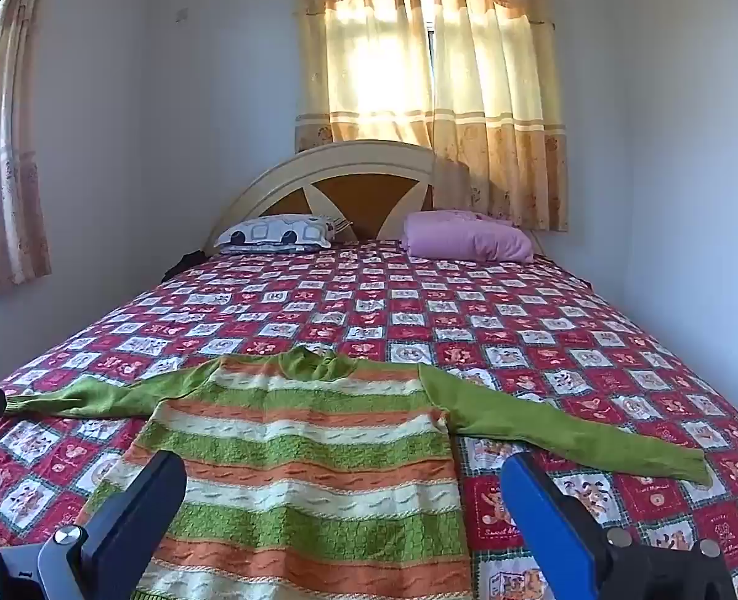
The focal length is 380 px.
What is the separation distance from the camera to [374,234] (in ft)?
6.631

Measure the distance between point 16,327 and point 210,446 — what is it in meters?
1.512

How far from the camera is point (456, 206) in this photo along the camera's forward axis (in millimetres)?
1921

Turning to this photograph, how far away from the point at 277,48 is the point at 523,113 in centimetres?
142.3

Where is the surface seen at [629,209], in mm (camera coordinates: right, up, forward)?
(1610, 605, 1899)

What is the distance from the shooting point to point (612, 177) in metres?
1.864

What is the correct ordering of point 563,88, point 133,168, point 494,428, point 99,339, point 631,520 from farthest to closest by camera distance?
point 133,168 > point 563,88 > point 99,339 > point 494,428 > point 631,520

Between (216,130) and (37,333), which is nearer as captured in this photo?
(37,333)

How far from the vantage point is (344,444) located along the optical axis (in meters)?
0.423

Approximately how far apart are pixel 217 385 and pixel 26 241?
136.5 centimetres

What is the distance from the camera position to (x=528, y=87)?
66.87 inches

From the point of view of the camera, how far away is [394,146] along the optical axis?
1.883 metres

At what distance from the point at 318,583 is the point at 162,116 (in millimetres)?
2560

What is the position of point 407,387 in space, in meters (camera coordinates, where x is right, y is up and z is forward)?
(0.059, -0.131, 0.557)

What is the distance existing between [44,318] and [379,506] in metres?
1.820

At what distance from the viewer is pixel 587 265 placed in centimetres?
200.4

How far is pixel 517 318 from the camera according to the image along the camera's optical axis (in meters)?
0.887

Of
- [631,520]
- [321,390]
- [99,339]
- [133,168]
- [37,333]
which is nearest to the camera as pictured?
[631,520]

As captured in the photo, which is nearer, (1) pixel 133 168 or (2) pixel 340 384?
(2) pixel 340 384

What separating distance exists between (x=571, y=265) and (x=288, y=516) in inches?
85.46

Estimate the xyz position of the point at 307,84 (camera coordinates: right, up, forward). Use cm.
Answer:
(-30.9, 119.4, 182.5)

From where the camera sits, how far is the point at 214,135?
1986mm

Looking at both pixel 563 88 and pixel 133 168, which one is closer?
pixel 563 88
